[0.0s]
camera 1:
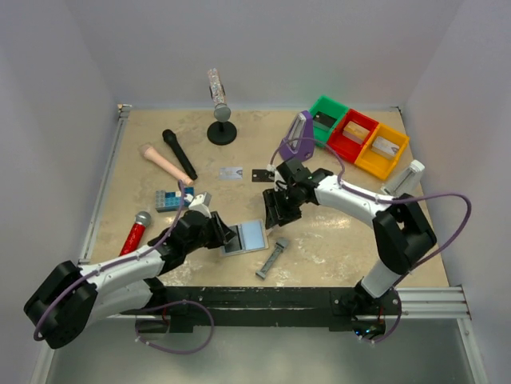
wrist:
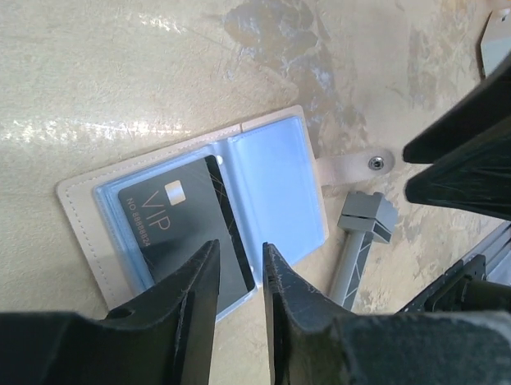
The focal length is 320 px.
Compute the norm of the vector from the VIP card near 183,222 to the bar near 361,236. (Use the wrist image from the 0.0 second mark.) approx. 150 mm
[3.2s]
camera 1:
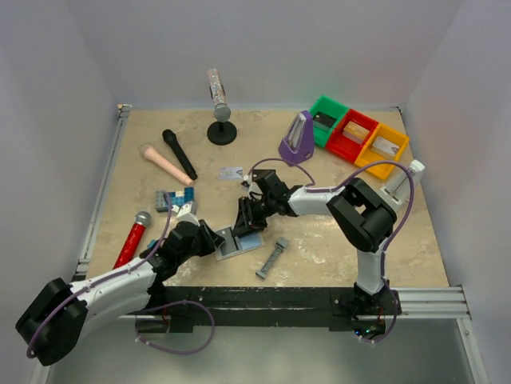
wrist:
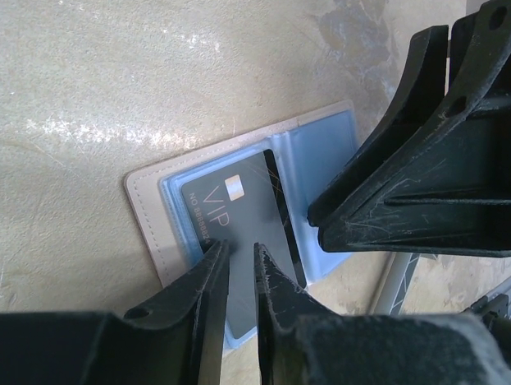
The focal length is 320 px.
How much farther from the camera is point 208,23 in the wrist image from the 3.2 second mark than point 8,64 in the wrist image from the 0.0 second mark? 26 mm
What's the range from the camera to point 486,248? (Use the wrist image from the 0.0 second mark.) approx. 531 mm
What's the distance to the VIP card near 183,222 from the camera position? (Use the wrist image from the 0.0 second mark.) approx. 163 mm
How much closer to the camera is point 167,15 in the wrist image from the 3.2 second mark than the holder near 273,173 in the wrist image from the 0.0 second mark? 68 mm
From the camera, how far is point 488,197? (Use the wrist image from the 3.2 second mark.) approx. 131 mm
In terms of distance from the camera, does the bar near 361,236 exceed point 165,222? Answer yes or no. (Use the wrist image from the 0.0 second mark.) yes
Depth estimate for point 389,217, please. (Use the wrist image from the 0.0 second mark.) approx. 256 mm
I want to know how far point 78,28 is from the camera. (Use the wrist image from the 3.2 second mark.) approx. 116 mm
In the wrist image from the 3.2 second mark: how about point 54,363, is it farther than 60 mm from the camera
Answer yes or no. no
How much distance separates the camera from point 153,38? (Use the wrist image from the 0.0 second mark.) approx. 158 mm
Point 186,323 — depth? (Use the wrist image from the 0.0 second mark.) approx. 76 mm
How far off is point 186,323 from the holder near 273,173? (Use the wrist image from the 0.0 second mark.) approx. 138 mm
